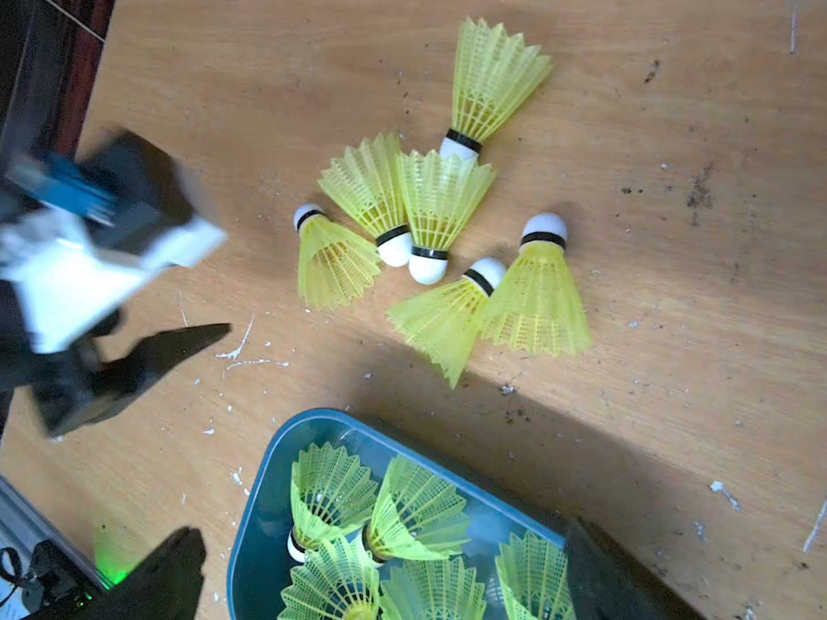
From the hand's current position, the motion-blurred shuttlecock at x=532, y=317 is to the right.
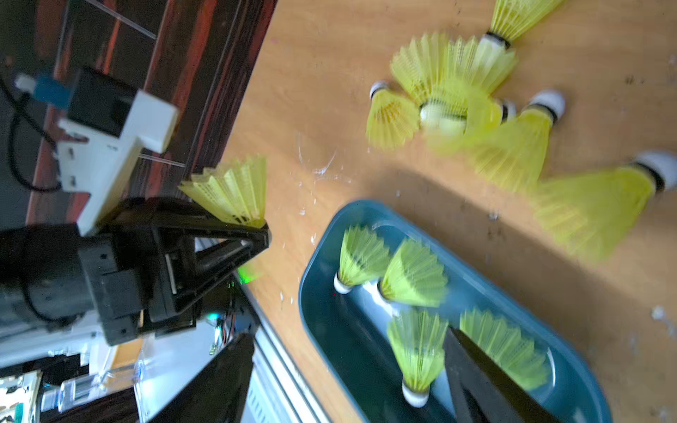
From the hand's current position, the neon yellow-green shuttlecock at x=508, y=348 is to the right.
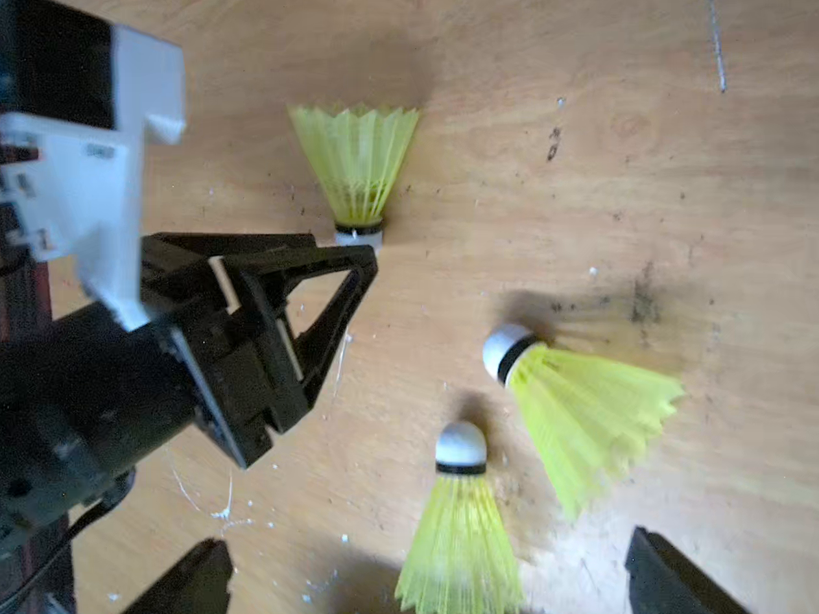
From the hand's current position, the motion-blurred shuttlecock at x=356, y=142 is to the left.
